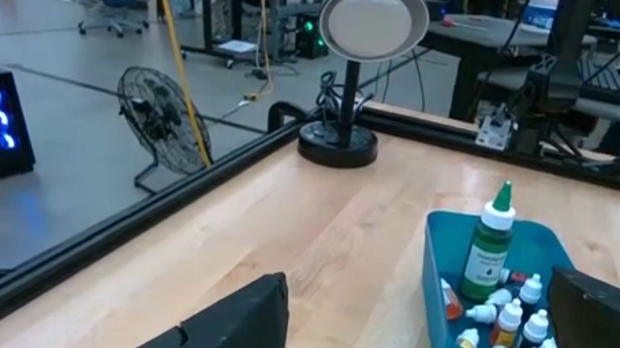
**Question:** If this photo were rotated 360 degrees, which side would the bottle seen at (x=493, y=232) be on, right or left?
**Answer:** right

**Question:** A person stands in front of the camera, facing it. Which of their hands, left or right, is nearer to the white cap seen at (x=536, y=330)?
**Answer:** left

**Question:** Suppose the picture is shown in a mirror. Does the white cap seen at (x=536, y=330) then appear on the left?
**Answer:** yes

